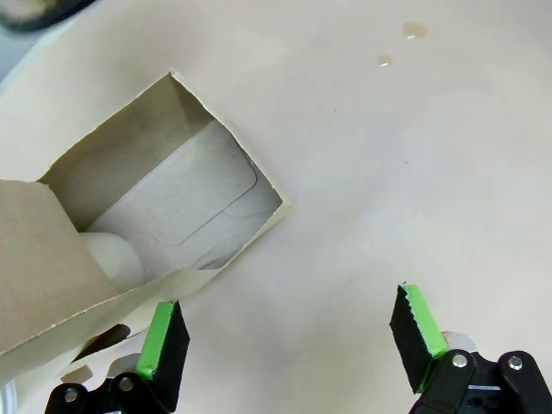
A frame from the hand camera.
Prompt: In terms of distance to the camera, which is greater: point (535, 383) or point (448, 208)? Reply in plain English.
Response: Looks like point (448, 208).

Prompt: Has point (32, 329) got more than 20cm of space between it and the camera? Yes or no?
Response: No.

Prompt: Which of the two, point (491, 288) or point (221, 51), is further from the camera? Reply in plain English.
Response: Point (221, 51) is farther.

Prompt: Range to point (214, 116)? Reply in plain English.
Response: 24.2cm or so.

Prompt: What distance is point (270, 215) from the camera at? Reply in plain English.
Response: I'd estimate 24.2cm.

